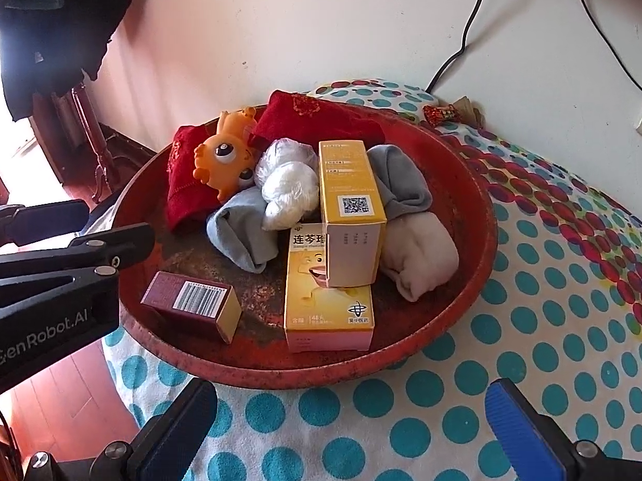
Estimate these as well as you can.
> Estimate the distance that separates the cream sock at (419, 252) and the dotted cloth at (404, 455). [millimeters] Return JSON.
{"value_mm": 123}
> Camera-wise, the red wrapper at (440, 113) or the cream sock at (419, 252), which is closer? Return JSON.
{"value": "cream sock"}
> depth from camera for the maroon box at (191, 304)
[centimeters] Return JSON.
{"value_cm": 17.9}
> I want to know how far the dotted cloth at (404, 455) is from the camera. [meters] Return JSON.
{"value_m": 0.165}
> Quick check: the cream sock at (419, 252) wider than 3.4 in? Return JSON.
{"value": false}
